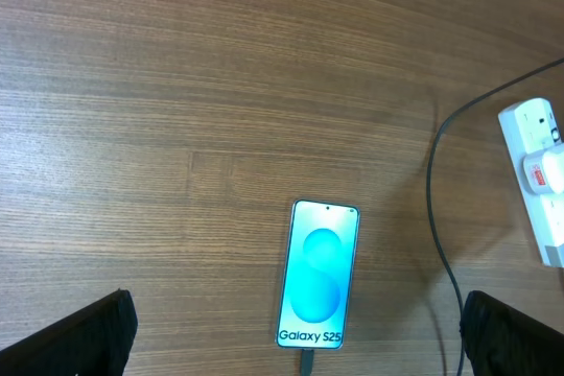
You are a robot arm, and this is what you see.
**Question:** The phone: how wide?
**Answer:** 68 millimeters

